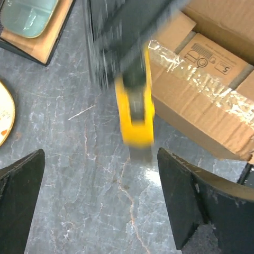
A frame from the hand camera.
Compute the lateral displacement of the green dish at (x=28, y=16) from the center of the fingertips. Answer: 16.5cm to the left to line up with the green dish at (x=28, y=16).
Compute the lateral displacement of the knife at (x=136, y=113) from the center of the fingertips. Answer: 2.4cm to the right to line up with the knife at (x=136, y=113).
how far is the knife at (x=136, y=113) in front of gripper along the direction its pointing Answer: 1.4cm ahead.
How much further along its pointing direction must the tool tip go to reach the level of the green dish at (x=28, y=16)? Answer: It's 40.9cm.
